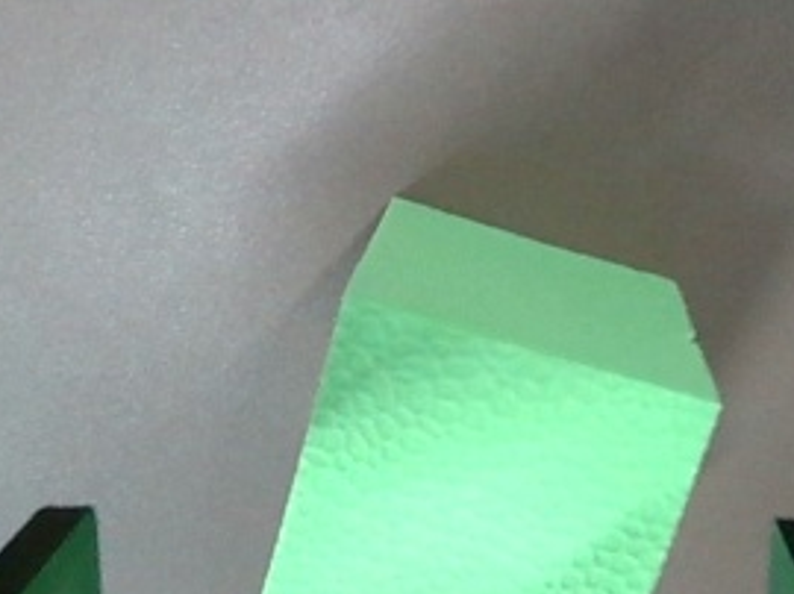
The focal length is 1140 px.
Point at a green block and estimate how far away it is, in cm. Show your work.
Position in the image: (519, 404)
Edge pixels: (317, 410), (677, 518)
Span in pixels = sqrt((677 - 317)^2 + (518 - 410)^2) = 376 px
Real span: about 6.0 cm
Distance = focal length * real span / span in pixels = 1140 * 6.0 / 376 = 18.2 cm
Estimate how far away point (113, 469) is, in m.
0.244
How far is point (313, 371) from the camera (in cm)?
23.9
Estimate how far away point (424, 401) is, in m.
0.178
